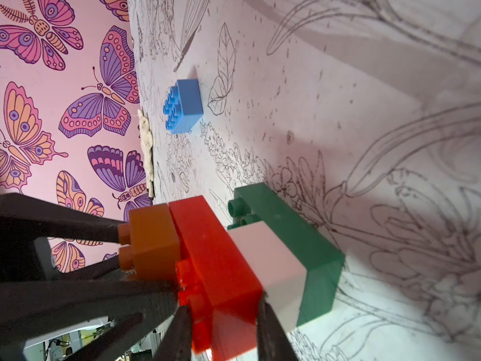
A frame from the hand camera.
Between the blue brick at <184, 104> and the orange brick at <155, 244>, the object the gripper's fingertips would have to travel a shorter distance to reach is the orange brick.
Pushing the blue brick at <184, 104> to the red brick at <214, 261> moves it, in depth from the camera, closer
The vertical direction in the picture that takes the red brick at <214, 261> to the blue brick at <184, 104> is up.
